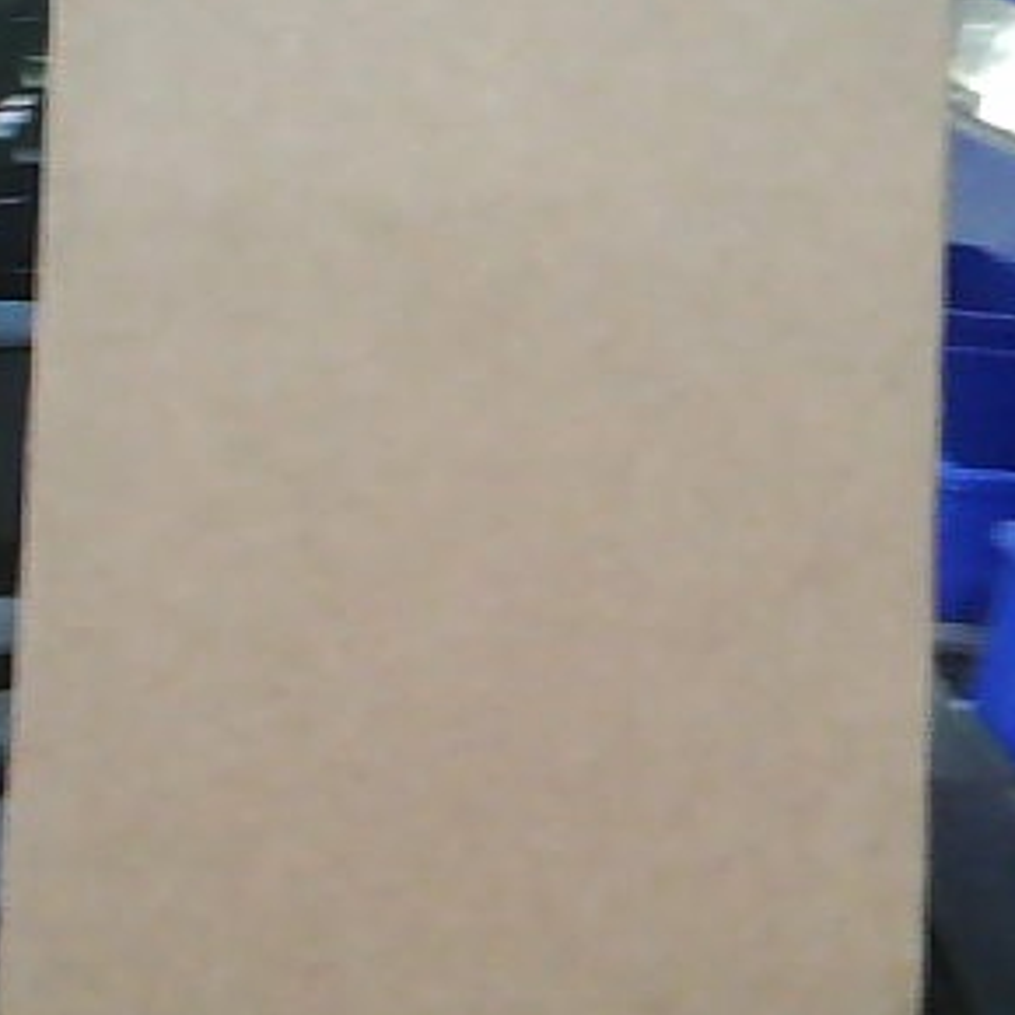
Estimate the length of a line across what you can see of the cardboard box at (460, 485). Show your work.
Physical span ≈ 4.6 cm
Endpoints: (29, 471), (932, 501)
Span in the image = √((932 - 29)² + (501 - 471)²) = 903 px
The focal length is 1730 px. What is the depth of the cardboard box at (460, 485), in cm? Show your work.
Distance = focal length · physical span / span in the image = 1730 · 4.6 / 903 = 8.8 cm
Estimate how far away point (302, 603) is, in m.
0.087
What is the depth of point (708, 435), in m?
0.088
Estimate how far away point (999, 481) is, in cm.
146.2
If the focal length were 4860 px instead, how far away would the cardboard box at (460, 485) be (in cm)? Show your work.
Distance = focal length · physical span / span in the image = 4860 · 4.6 / 903 = 24.8 cm
